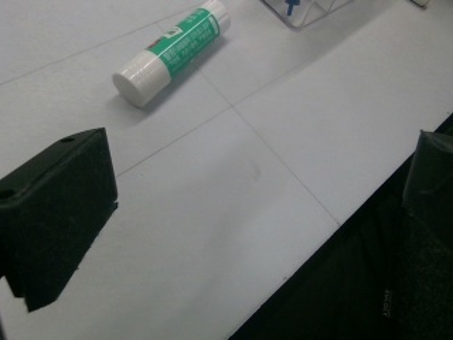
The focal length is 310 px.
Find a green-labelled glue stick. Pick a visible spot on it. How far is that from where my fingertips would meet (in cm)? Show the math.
Where the fingertips would meet: at (252, 156), depth ≈ 10.8 cm
Green-labelled glue stick: at (171, 44), depth ≈ 19.6 cm
Forward = object depth - fingertip depth = 19.6 - 10.8 = 8.8 cm
Right of the fingertips ≈ -4.8 cm
Down from the fingertips ≈ -7.6 cm
Total distance = sqrt(forward^2 + right^2 + down^2) = sqrt(8.8^2 + (-4.8)^2 + (-7.6)^2) = 12.6 cm
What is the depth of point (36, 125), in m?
0.182
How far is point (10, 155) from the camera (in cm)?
17.2
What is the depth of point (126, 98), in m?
0.197
